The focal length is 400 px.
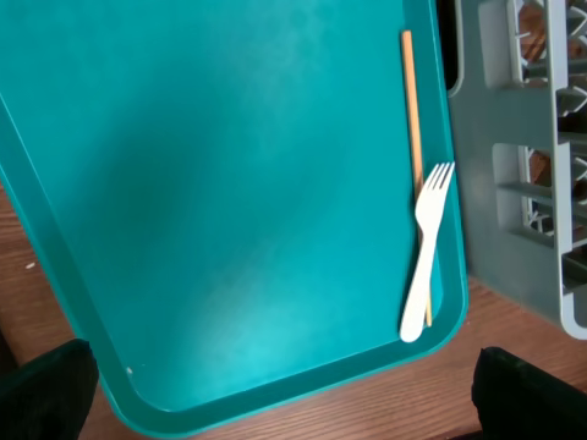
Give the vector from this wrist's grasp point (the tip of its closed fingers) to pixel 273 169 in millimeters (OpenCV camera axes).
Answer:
(-12, -71, 194)

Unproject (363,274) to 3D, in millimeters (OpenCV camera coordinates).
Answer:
(57, 45, 327)

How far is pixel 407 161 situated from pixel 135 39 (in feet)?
0.685

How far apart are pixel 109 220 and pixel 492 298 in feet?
1.084

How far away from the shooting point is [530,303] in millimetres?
274

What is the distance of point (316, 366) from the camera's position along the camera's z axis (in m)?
0.344

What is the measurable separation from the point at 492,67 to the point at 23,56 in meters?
0.288

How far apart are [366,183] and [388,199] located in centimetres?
2.3

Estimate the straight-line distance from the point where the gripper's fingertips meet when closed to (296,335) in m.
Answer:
0.245

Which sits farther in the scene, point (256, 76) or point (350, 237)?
point (350, 237)

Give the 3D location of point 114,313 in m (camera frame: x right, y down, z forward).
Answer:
(-0.136, 0.071, 0.299)

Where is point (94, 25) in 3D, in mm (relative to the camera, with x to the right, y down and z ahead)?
(-124, -122, 244)

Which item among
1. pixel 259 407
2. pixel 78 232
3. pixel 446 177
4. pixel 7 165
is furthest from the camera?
pixel 259 407

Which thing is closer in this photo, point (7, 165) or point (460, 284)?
point (7, 165)

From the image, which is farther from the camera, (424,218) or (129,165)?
(424,218)

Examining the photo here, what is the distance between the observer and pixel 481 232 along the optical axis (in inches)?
11.83

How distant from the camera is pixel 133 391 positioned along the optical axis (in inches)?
12.53

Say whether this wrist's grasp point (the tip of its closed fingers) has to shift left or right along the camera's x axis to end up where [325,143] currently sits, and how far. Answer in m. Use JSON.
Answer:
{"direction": "right", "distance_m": 0.026}

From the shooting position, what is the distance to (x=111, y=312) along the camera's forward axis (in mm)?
298

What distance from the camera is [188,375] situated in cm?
32.5

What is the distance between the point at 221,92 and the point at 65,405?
22.4 cm

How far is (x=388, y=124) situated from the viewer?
295 mm

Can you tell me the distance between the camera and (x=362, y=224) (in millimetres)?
314

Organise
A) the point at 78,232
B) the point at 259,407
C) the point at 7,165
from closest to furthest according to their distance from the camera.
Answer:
the point at 7,165
the point at 78,232
the point at 259,407

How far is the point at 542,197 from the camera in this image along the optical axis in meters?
0.235

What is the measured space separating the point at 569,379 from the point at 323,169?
13.73 inches

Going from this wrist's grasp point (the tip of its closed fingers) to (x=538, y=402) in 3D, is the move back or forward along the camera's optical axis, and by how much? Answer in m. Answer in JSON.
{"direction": "back", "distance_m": 0.023}
